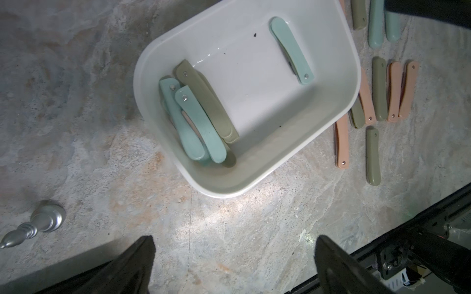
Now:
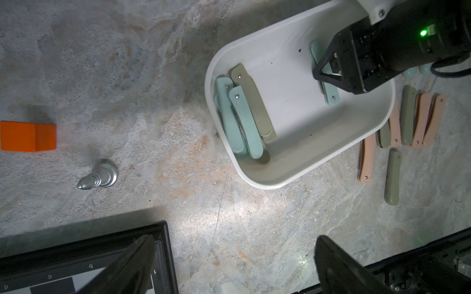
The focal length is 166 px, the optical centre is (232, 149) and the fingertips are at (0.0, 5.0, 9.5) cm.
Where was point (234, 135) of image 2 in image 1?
[191, 142]
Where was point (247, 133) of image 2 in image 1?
[205, 137]
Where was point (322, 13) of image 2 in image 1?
out of view
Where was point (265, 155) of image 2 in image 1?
[230, 157]
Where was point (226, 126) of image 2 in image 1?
[180, 134]
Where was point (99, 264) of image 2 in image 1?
out of view
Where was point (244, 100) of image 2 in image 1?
[194, 101]
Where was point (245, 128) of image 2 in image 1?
[201, 132]
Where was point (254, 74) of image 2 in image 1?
[205, 70]
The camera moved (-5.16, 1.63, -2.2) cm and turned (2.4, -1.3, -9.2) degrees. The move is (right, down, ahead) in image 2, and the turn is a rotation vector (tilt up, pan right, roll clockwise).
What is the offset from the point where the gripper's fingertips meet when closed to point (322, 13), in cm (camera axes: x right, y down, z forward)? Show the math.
In image 1: out of view, so can't triangulate
Depth by eye ~ 20.1 cm
Right of the camera ~ 11.0 cm
Down from the camera ~ -15.6 cm
From the fingertips = (right, down, depth) - fingertips = (11.0, -15.6, 20.1) - (0.0, 5.0, 9.5) = (11.0, -20.6, 10.6) cm
Would the fingertips close on that exact spot? no
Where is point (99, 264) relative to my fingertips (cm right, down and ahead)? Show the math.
In image 1: out of view, so can't triangulate
Depth by eye ~ 18.7 cm
Right of the camera ~ -15.0 cm
Down from the camera ~ 12.1 cm
From the fingertips = (right, down, depth) - fingertips = (-15.0, 12.1, 18.7) - (0.0, 5.0, 9.5) = (-15.0, 7.1, 9.2) cm
Would the fingertips close on that exact spot? no
